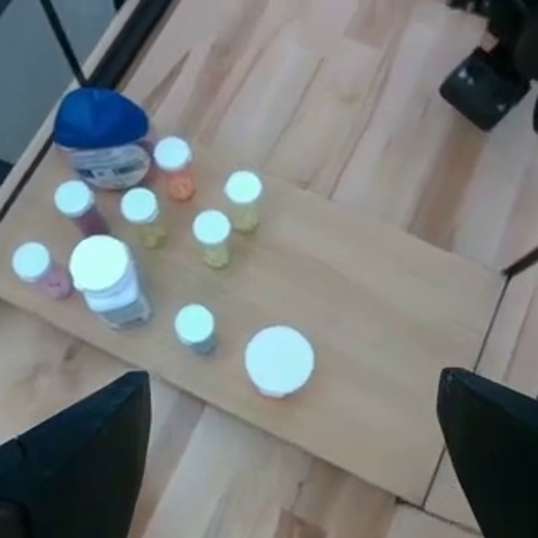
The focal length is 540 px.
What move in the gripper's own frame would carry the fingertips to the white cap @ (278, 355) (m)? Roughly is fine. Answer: right: 0.01; down: 0.10; forward: 0.22
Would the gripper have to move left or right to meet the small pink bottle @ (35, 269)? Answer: left
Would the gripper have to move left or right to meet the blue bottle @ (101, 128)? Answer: left
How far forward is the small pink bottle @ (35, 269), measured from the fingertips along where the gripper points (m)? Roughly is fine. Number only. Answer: 0.27
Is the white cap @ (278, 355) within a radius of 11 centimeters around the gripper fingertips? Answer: no
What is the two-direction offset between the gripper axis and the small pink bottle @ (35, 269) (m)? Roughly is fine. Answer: left: 0.16; down: 0.05
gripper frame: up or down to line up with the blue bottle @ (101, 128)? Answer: up
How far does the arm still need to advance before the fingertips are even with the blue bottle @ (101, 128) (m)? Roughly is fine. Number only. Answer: 0.30
